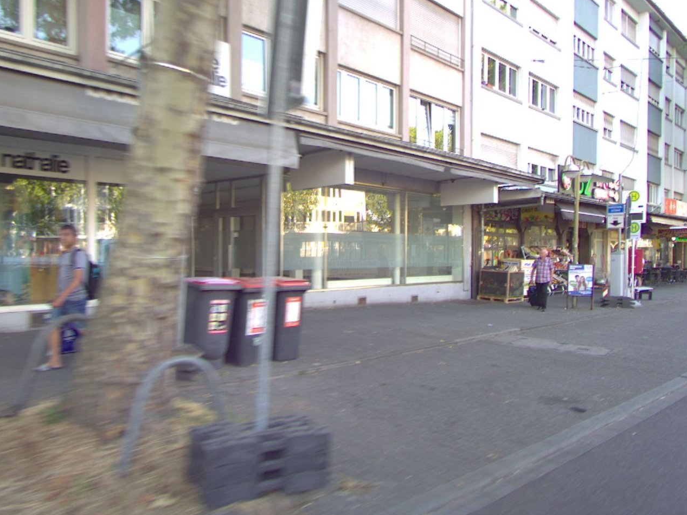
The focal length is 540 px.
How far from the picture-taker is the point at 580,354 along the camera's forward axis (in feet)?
28.0

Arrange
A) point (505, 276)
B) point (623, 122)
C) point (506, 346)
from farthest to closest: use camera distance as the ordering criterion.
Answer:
point (623, 122) > point (505, 276) > point (506, 346)

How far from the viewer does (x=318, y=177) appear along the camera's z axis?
1137cm

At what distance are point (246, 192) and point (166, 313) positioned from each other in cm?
1328

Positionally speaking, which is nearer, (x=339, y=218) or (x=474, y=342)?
(x=474, y=342)

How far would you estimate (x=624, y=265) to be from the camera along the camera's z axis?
17610 millimetres

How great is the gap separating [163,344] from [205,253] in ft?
20.9

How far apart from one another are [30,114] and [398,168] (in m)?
9.97

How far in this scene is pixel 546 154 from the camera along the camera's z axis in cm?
2279

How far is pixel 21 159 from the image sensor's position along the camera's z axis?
7990mm

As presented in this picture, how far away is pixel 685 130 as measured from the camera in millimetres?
38666

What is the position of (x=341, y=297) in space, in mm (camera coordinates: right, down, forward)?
(-59, 968, 13485)

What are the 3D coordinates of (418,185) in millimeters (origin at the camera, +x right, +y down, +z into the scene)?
(2152, -2005, 15821)

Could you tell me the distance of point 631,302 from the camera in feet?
55.3

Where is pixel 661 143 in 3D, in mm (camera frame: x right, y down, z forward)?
(18722, -6527, 33772)

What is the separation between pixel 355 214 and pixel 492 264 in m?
5.55

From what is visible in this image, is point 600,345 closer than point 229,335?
No

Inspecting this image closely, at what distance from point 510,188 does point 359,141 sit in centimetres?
832

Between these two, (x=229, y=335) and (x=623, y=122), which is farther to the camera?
(x=623, y=122)

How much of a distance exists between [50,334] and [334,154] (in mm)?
7844

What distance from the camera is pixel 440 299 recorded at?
16676 millimetres

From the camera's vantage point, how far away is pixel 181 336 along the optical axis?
5810 mm

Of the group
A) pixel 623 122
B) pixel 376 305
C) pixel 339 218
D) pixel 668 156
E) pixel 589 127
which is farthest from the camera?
pixel 668 156
